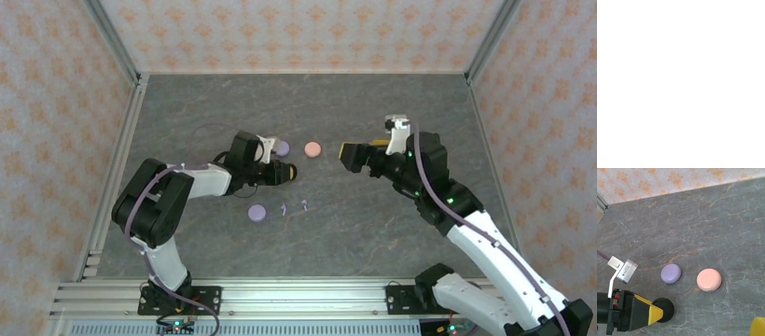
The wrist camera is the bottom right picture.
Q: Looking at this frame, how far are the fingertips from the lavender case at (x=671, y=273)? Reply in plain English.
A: Straight-line range from the fingertips to the lavender case at (x=671, y=273): 0.340 m.
